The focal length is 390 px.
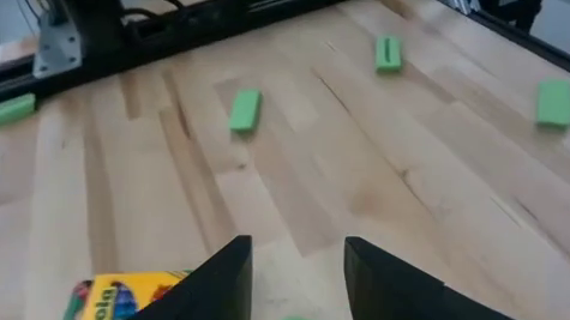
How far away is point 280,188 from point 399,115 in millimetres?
119

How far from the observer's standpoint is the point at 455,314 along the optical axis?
0.064 metres

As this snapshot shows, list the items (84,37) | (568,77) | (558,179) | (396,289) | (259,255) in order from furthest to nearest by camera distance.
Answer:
(84,37) > (568,77) > (558,179) > (259,255) > (396,289)

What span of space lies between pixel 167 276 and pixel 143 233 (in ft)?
0.168

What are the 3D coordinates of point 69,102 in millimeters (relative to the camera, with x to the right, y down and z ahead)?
(-225, -60, 394)

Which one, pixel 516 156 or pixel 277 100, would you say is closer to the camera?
pixel 516 156

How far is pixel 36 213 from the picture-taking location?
287 mm

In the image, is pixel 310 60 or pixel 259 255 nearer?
pixel 259 255

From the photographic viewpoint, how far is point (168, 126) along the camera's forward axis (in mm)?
347

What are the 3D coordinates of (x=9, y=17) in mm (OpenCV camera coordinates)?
(-2066, -1070, 2829)

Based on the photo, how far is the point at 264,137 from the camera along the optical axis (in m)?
0.324

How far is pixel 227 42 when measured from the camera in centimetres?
44.5

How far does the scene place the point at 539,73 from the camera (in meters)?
0.343

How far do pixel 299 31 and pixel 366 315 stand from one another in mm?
398

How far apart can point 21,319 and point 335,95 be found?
291 mm

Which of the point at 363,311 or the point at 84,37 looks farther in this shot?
the point at 84,37

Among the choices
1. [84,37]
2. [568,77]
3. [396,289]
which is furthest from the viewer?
[84,37]

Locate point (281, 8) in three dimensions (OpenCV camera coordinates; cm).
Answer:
(-0.5, -17.4, 45.8)

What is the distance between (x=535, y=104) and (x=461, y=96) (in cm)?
5.4

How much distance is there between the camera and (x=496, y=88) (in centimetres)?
33.7

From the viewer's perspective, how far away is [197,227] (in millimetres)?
264

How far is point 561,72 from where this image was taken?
341mm

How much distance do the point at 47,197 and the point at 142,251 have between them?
0.110 m
